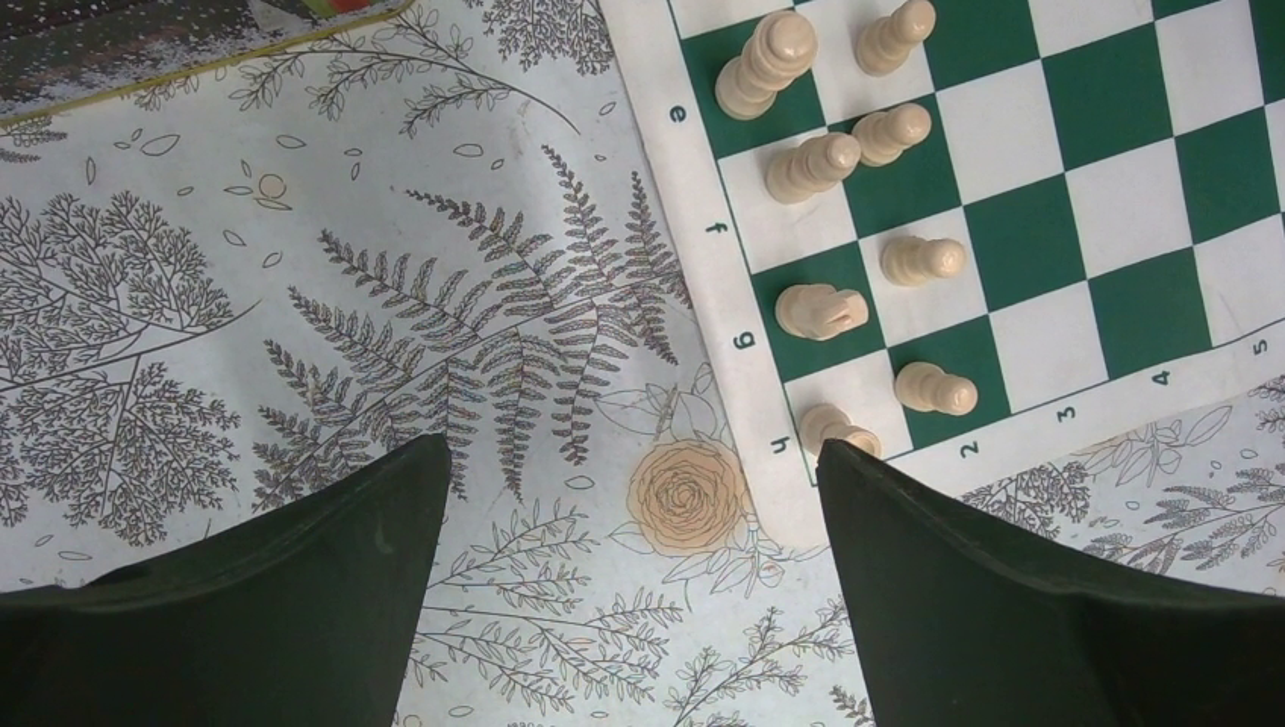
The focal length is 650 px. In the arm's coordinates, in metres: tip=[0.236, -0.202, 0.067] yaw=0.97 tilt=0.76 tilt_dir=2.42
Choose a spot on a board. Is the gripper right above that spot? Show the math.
Board: at (1094, 167)
Spot straight below the gripper: (616, 406)
Gap right in the image ≈ 0.157 m
Gap up in the image ≈ 0.079 m
Image right, in the arm's axes = (cos(yaw), sin(yaw)) = (cos(0.97), sin(0.97)) = (0.565, 0.825)
Image up, in the arm's axes = (-sin(yaw), cos(yaw)) = (-0.825, 0.565)
Move = gap right * image right + gap up * image up = 0.157 * (0.565, 0.825) + 0.079 * (-0.825, 0.565) = (0.024, 0.174) m
Target = tip + move = (0.236, -0.202) + (0.024, 0.174) = (0.260, -0.028) m
Length of the move = sqrt(0.024^2 + 0.174^2) = 0.176 m
Lined up (within 0.02 m)? 0.176 >= 0.02, so no
